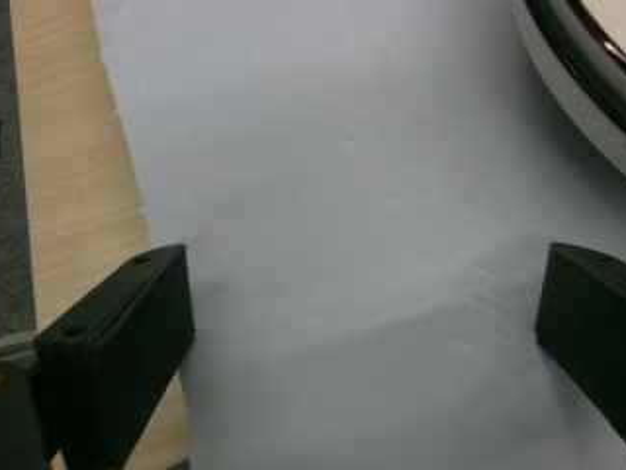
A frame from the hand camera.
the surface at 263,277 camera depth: 11 centimetres
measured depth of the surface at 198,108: 12 centimetres
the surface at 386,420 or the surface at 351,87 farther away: the surface at 351,87
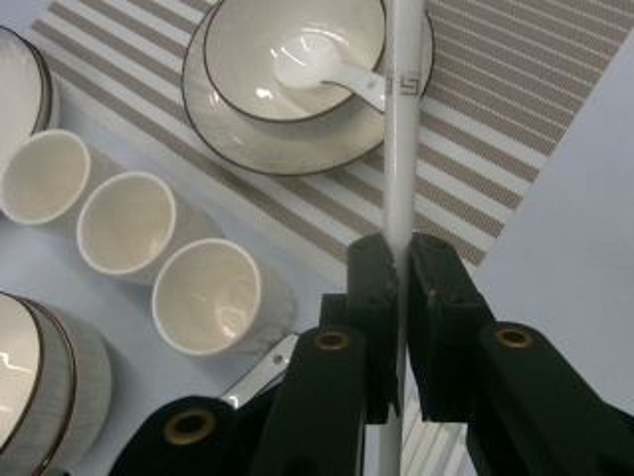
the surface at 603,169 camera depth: 27 centimetres
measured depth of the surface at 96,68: 39 centimetres
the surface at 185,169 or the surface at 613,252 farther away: the surface at 185,169
